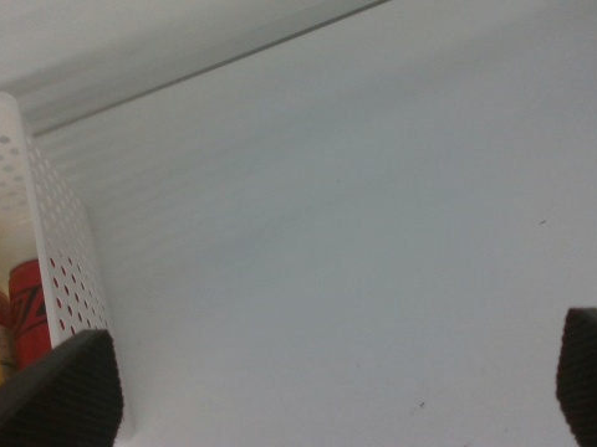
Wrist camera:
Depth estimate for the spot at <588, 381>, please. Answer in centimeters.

Close to 8.6 cm.

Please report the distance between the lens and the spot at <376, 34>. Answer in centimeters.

60.5 cm or so.

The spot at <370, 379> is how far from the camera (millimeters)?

Approximately 451 mm.

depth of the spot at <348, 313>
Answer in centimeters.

The depth is 47.6 cm.

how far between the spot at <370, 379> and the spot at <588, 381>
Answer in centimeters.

It comes to 38.0 cm.

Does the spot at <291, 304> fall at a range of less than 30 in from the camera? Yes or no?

Yes.

